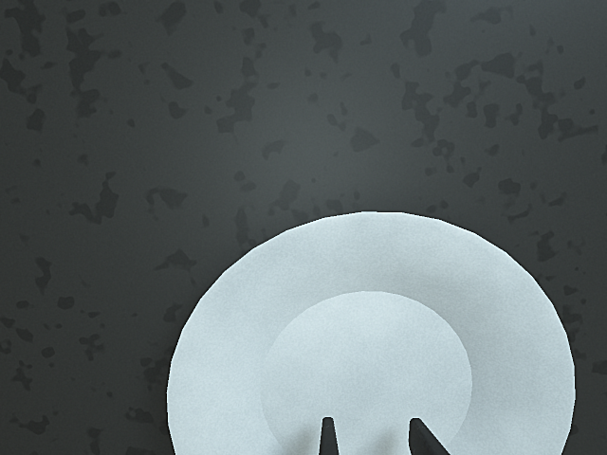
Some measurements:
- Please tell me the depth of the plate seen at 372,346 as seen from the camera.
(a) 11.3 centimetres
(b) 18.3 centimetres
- (b) 18.3 centimetres
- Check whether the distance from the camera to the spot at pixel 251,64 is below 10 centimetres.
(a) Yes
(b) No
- (b) No
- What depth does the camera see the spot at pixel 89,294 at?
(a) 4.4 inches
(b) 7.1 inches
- (b) 7.1 inches
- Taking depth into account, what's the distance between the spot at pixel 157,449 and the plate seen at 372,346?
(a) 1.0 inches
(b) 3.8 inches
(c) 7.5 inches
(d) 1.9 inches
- (b) 3.8 inches
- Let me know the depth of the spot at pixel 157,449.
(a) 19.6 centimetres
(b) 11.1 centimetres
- (a) 19.6 centimetres
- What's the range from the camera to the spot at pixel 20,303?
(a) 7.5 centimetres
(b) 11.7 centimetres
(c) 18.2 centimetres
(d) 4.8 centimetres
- (c) 18.2 centimetres
